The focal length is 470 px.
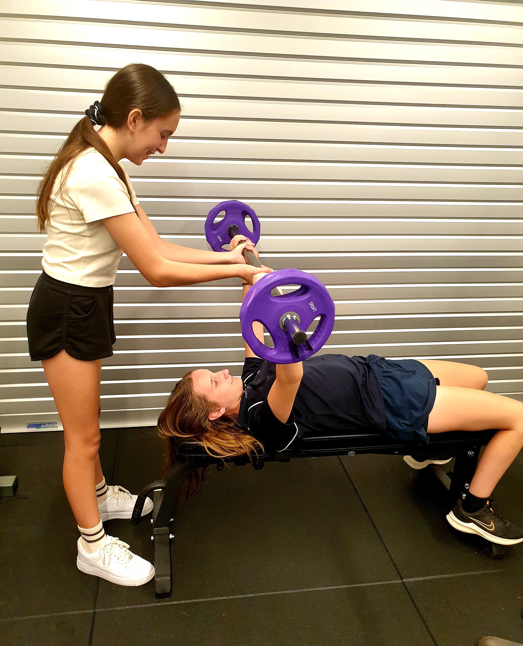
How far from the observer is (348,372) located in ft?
6.24

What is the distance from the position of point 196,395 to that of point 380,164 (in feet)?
4.87

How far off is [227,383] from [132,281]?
0.89 meters

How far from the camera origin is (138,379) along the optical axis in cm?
265

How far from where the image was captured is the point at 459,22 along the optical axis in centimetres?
218

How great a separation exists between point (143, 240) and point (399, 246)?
1.57 metres

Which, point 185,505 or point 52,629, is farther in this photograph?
point 185,505

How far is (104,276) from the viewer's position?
1611 millimetres

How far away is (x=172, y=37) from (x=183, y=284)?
1.16 metres

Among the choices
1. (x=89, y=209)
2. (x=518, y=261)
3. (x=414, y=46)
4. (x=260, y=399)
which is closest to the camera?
(x=89, y=209)

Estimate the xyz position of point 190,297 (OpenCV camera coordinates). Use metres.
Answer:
(-0.38, -0.14, 2.52)

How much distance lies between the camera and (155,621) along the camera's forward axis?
1.70 m

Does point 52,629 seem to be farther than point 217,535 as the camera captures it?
No

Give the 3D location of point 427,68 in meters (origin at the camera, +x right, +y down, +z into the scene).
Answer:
(0.78, -1.20, 2.22)

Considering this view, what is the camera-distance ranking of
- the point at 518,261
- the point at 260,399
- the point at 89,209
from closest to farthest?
1. the point at 89,209
2. the point at 260,399
3. the point at 518,261

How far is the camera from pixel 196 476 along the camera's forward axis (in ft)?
6.57

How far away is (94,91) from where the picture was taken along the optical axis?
2074 mm

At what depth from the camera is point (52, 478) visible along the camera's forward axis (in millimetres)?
2340

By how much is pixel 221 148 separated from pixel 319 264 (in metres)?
0.78

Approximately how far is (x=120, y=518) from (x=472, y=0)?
283cm

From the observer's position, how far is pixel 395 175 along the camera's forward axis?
2.41 meters

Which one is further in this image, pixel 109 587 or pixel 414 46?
pixel 414 46

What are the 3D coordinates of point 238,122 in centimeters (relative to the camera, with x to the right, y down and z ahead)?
(-11, -93, 220)
